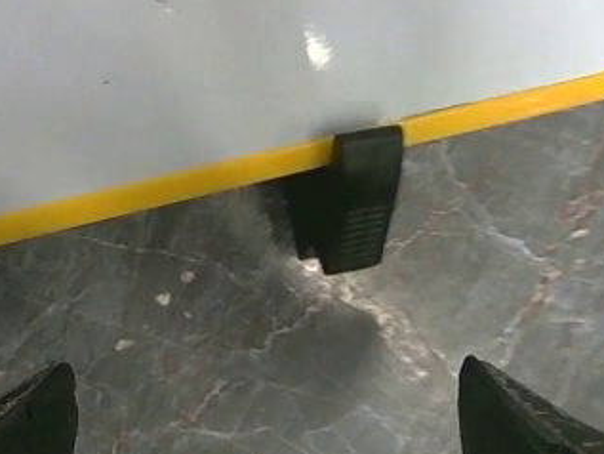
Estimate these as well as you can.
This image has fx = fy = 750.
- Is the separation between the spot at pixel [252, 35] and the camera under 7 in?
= yes
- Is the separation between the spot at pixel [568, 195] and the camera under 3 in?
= no
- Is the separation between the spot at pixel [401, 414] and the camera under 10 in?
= yes
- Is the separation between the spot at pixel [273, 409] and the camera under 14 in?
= yes
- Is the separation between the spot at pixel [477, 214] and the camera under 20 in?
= yes
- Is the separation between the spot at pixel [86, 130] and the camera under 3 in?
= no
